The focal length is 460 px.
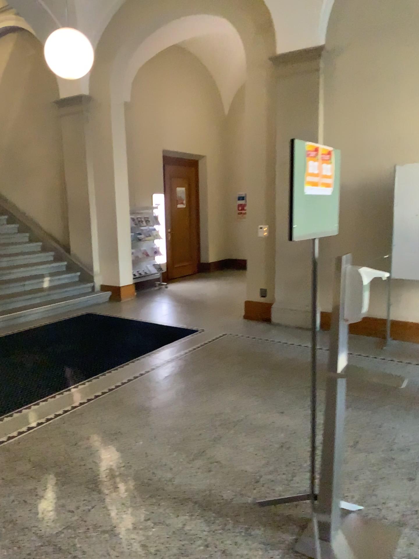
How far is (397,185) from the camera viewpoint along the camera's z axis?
4797 millimetres

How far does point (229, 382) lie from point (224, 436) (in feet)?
3.15

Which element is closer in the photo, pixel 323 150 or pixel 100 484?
pixel 323 150

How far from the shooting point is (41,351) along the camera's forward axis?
15.8 ft

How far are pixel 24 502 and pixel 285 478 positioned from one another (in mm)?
1439

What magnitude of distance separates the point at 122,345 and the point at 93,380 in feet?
2.89

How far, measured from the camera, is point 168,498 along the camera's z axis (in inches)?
97.6

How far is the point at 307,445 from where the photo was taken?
2.96 meters

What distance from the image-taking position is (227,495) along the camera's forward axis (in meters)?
2.49

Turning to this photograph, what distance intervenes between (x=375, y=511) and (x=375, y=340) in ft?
9.01

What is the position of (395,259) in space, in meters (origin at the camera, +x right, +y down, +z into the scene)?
(1.96, -0.14, 4.86)

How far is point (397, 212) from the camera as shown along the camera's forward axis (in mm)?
4793

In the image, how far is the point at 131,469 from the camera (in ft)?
9.01

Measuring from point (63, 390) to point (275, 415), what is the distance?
1.78 metres

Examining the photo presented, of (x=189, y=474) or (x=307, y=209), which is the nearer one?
(x=307, y=209)

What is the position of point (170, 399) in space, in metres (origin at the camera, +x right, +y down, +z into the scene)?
(-0.31, 1.02, 3.72)

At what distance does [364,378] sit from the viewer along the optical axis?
3879mm

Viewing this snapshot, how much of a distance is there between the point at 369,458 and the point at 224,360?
6.49 feet

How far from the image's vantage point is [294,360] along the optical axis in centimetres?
459

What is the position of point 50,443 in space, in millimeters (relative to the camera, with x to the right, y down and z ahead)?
(-1053, 1129, 3070)
